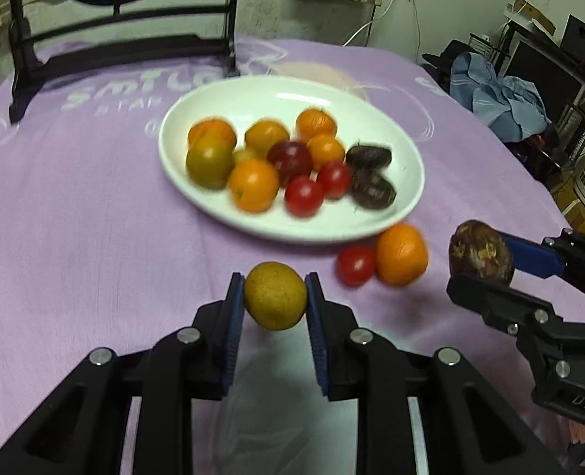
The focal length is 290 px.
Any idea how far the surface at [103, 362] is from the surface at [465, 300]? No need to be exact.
6 inches

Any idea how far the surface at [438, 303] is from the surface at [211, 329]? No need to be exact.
8 inches

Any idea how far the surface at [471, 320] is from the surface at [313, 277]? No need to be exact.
7 inches

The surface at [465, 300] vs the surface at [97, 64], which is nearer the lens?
the surface at [465, 300]

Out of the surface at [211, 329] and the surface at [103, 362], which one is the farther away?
the surface at [211, 329]

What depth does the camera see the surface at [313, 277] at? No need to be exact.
5 inches

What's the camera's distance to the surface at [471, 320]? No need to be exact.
8 inches

